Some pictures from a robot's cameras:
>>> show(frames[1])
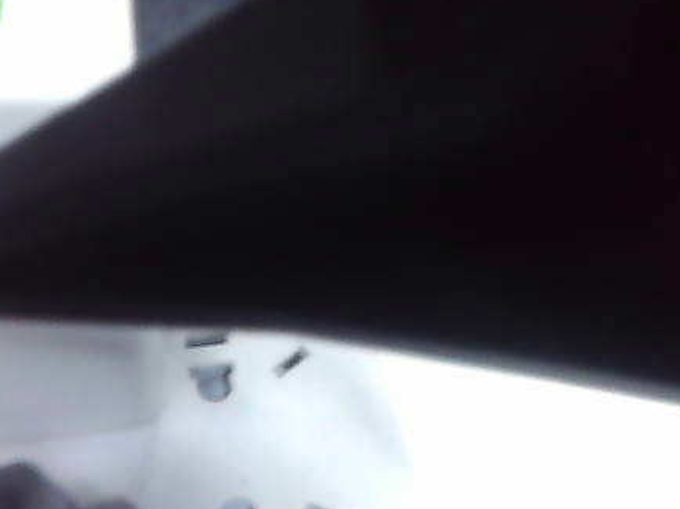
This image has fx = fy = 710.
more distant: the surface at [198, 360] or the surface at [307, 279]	the surface at [198, 360]
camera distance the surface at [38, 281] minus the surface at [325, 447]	-4.7cm
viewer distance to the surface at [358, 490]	10.9cm
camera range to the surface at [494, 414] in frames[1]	12.1cm
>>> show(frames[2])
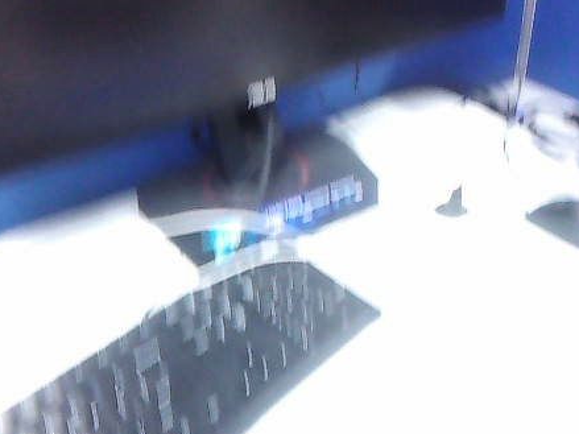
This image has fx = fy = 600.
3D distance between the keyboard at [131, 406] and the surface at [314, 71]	36.1cm
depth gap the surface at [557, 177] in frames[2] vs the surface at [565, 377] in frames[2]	19.4cm
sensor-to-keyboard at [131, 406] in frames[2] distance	43.8cm
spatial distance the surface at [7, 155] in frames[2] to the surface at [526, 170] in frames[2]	52.1cm
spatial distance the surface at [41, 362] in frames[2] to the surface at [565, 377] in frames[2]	42.0cm
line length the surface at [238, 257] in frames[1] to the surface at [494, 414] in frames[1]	7.6cm
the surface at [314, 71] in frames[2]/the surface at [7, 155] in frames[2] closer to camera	the surface at [7, 155] in frames[2]
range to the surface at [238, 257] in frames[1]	6.0cm
